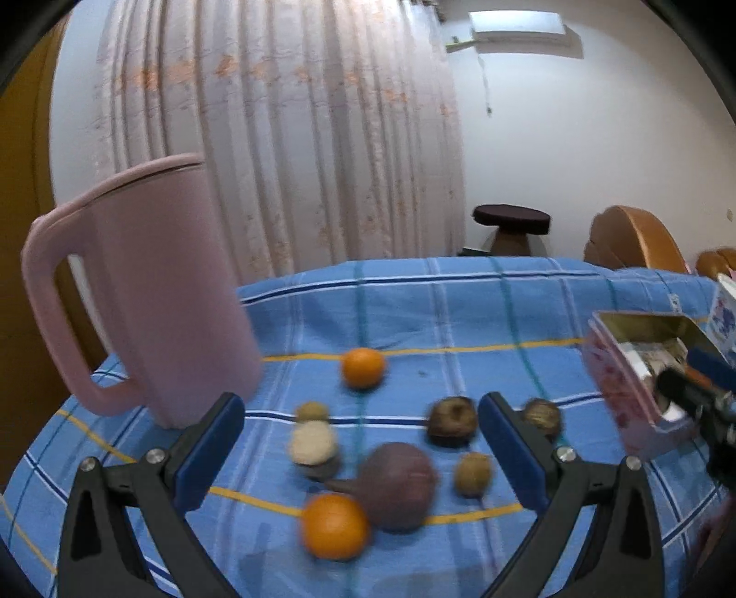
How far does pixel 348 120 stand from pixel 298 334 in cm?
111.9

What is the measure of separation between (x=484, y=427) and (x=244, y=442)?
0.17 m

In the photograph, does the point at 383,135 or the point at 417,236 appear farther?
the point at 417,236

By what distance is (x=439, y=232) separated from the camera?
2.00 m

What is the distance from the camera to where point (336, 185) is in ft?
3.68

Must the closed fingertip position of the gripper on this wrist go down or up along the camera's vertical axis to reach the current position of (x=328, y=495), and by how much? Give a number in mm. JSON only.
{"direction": "down", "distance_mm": 63}

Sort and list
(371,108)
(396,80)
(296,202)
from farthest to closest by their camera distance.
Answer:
(396,80)
(371,108)
(296,202)

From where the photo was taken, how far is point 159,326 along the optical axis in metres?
0.16

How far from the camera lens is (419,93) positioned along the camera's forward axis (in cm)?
143.8

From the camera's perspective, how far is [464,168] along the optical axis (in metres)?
2.11

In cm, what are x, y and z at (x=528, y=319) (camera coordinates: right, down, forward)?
(17.7, 0.4, 25.8)

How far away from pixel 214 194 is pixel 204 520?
0.87 m

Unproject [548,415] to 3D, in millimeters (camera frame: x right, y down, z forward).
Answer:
(133, 71, 156)

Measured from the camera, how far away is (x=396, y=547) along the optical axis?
0.12 m

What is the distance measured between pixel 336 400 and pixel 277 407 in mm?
51

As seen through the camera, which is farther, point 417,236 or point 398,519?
point 417,236

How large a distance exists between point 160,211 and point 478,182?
2539 millimetres

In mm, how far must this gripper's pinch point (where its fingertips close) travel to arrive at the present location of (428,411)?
83

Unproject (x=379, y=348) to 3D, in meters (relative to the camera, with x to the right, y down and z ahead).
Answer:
(0.019, 0.032, 0.269)

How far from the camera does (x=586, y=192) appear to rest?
1.58m

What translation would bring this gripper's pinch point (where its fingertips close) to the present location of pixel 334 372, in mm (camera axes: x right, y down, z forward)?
(-23, 19, 124)

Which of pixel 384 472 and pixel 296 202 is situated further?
pixel 296 202

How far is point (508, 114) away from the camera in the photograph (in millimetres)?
1652

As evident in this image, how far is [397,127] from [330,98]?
0.53 m

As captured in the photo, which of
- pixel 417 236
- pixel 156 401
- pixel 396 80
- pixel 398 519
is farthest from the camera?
pixel 417 236

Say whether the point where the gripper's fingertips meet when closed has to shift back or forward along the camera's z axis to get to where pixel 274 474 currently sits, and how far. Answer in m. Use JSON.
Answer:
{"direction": "forward", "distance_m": 0.033}

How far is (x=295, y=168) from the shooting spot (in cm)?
95.9
